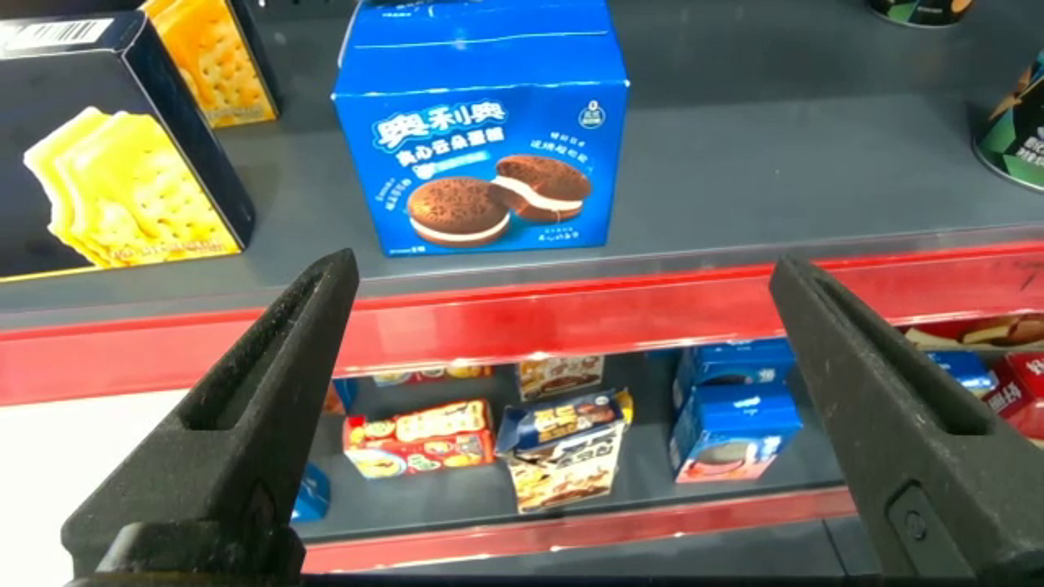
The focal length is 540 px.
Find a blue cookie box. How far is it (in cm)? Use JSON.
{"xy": [482, 139], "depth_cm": 22.2}
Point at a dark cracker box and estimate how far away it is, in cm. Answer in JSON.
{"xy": [113, 163], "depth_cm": 22.8}
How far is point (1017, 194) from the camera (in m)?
0.287
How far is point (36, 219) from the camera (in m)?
0.242
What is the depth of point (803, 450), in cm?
63.2
